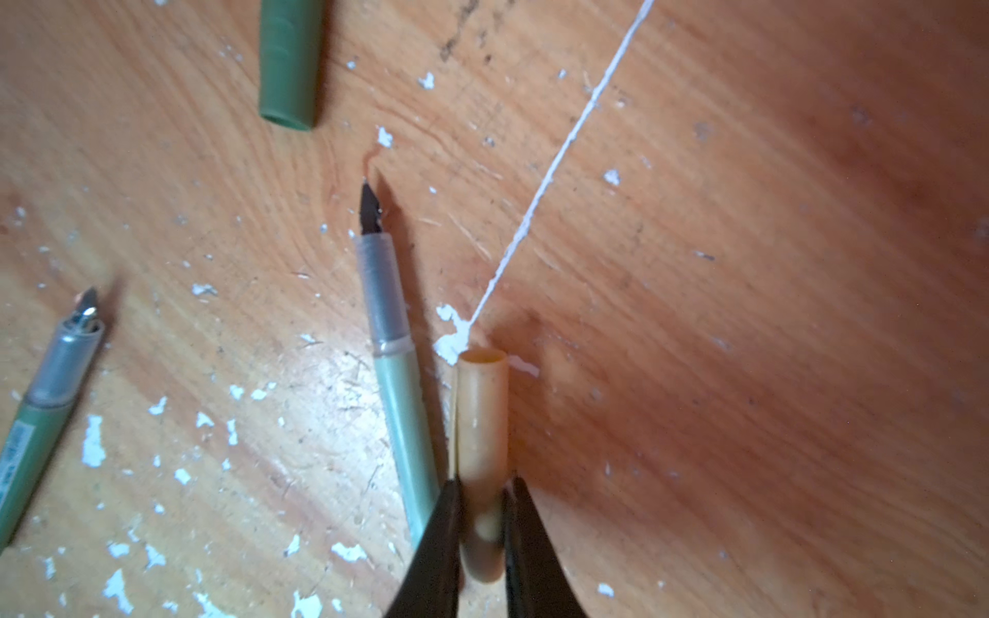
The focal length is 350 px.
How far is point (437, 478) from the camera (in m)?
0.103
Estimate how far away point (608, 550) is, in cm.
10.2
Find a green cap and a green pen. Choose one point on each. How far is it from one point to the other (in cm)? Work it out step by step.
Green cap: at (304, 20), depth ≈ 8.9 cm
Green pen: at (396, 365), depth ≈ 9.3 cm
Difference in the image plane ≈ 8.6 cm
Depth difference = 9.3 - 8.9 = 0.4 cm
Distance = √(difference in the image plane² + depth difference²) = √(8.6² + 0.4²) = 8.6 cm
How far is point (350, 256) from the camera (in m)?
0.103
